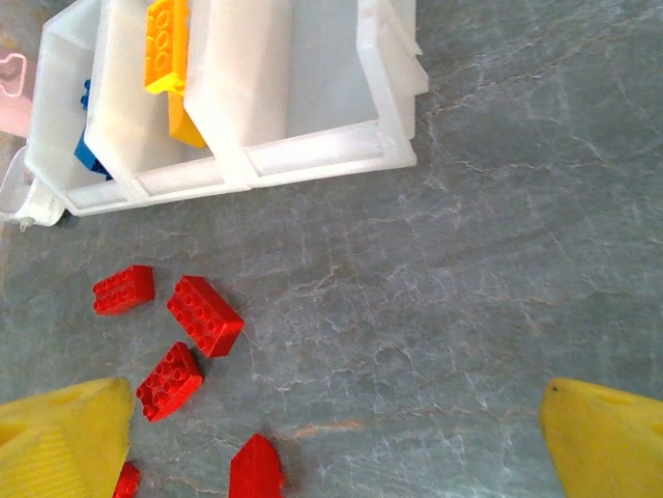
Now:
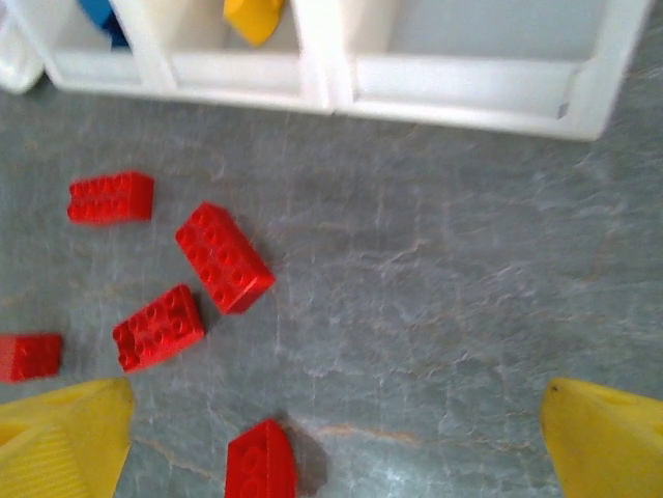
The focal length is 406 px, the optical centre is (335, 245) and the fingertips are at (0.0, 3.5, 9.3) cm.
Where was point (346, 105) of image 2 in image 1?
[256, 181]
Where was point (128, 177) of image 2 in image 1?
[131, 270]
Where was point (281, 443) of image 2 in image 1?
[266, 450]
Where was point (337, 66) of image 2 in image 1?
[238, 158]
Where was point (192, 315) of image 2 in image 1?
[189, 365]
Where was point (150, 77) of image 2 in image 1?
[131, 194]
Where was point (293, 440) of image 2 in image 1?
[277, 447]
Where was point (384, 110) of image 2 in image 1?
[284, 177]
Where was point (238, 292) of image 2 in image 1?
[215, 337]
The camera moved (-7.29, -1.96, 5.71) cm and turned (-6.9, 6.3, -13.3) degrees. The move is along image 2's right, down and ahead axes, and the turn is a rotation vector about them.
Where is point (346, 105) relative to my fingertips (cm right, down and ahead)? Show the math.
In image 1: (256, 181)
Lens distortion: small
With the camera's turn undone = (256, 181) rotated by (6.9, -6.3, 13.3) degrees = (230, 105)
Shift in x = 230 - 346 = -116 px
Pixels from centre = 230 - 335 = -105 px
Depth = (focal length * move right - pixels from centre * move ahead) / shift = (406 * (-7.29) - (-105) * 5.71) / (-116) = (-2959.74 - (-599.55)) / (-116) = -2360.19 / (-116) = 20.3 cm
Right of the camera = (x - centre x) * depth / focal length = (346 - 335) * 20.3 / 406 = 0.6 cm
Down from the camera = (y - centre y) * depth / focal length = (105 - 245) * 20.3 / 406 = -7.0 cm
Offset = (right, down, depth) - fingertips = (0.6, -7.0, 20.3) - (0.0, 3.5, 9.3) = (0.6, -10.5, 11.0) cm
Is that point where the fingertips would close? no
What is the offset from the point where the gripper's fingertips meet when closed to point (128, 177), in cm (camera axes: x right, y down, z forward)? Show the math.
In image 1: (131, 270)
Lens distortion: small
With the camera's turn undone = (131, 270) rotated by (6.9, -6.3, 13.3) degrees = (76, 165)
Shift in x = 76 - 128 = -52 px
Pixels from centre = 76 - 335 = -259 px
Depth = (focal length * move right - pixels from centre * move ahead) / shift = (406 * (-7.29) - (-259) * 5.71) / (-52) = (-2959.74 - (-1478.89)) / (-52) = -1480.85 / (-52) = 28.5 cm
Right of the camera = (x - centre x) * depth / focal length = (128 - 335) * 28.5 / 406 = -14.5 cm
Down from the camera = (y - centre y) * depth / focal length = (177 - 245) * 28.5 / 406 = -4.8 cm
Offset = (right, down, depth) - fingertips = (-14.5, -4.8, 28.5) - (0.0, 3.5, 9.3) = (-14.5, -8.3, 19.2) cm
Is that point where the fingertips would close? no
